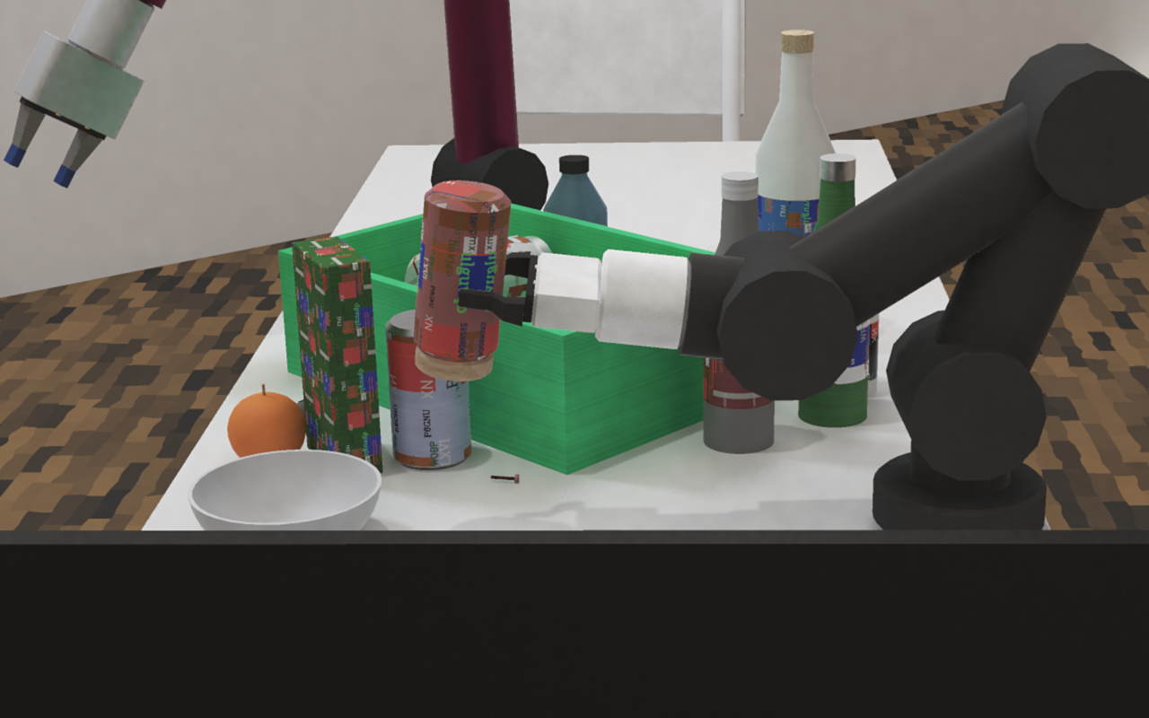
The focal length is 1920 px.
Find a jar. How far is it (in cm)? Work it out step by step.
Location: (452, 266)
Opposite edges: (450, 379), (469, 181)
Size in the image = √((469 − 450)² + (379 − 181)²) = 199 px
Physical size ≈ 14.5 cm
Distance = focal length × physical size / size in the image = 1920 × 14.5 / 199 = 139.9 cm
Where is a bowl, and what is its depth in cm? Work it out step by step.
Location: (286, 492)
Opposite edges: (188, 490), (380, 490)
Size in the image = 380 − 188 = 192 px
Physical size ≈ 14.3 cm
Distance = focal length × physical size / size in the image = 1920 × 14.3 / 192 = 143.0 cm
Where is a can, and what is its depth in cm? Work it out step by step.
Location: (424, 406)
Opposite edges: (389, 392), (468, 387)
Size in the image = √((468 − 389)² + (392 − 387)²) = 79 px
Physical size ≈ 6.5 cm
Distance = focal length × physical size / size in the image = 1920 × 6.5 / 79 = 158.0 cm
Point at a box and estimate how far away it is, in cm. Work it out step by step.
Location: (337, 348)
Opposite edges: (329, 236), (346, 453)
Size in the image = √((346 − 329)² + (453 − 236)²) = 218 px
Physical size ≈ 17.8 cm
Distance = focal length × physical size / size in the image = 1920 × 17.8 / 218 = 156.8 cm
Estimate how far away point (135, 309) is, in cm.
405.5
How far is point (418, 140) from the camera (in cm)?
467.9
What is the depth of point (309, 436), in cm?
162.8
